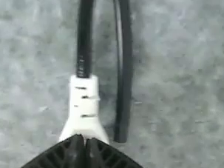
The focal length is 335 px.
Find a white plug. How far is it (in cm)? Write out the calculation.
Location: (85, 103)
Endpoints: (84, 135), (86, 77)
Size in the image = sqrt((86 - 84)**2 + (135 - 77)**2) = 58 px
Actual size ~ 2.3 cm
Depth = focal length * actual size / size in the image = 335 * 2.3 / 58 = 13.3 cm
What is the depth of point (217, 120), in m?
0.136
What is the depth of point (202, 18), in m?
0.125
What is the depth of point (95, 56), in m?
0.128
